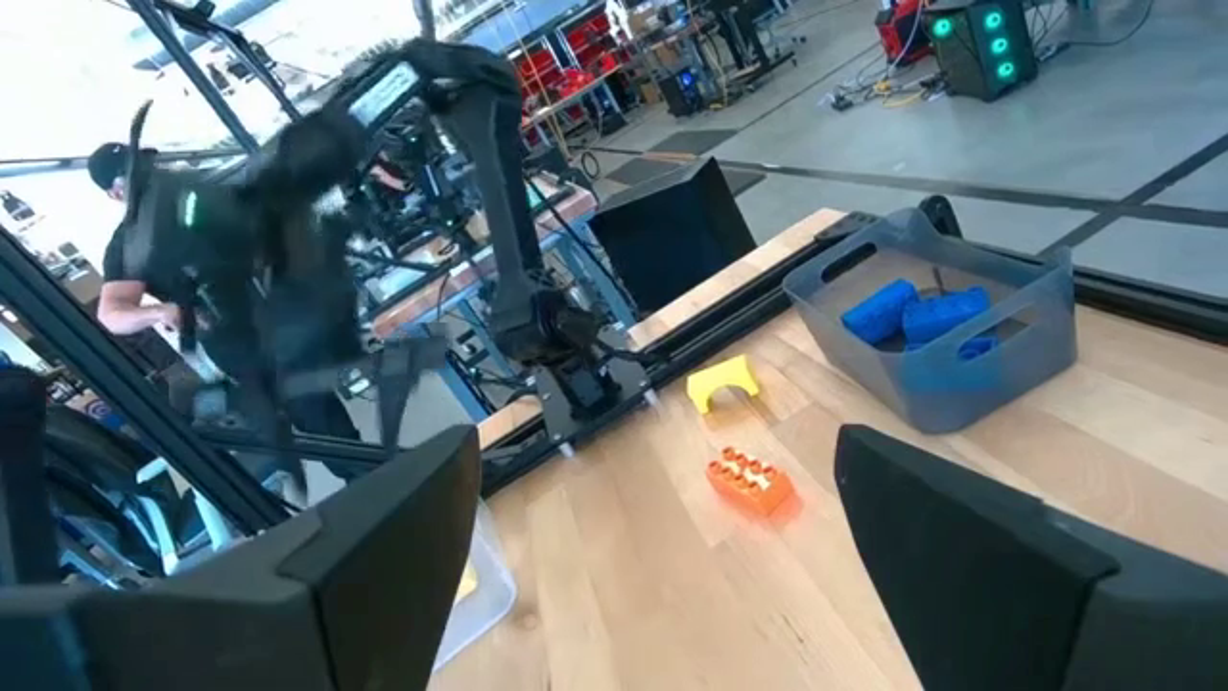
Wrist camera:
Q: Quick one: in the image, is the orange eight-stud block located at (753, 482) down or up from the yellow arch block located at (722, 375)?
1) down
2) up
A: 1) down
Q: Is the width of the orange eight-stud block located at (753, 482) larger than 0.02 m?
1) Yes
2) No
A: 1) Yes
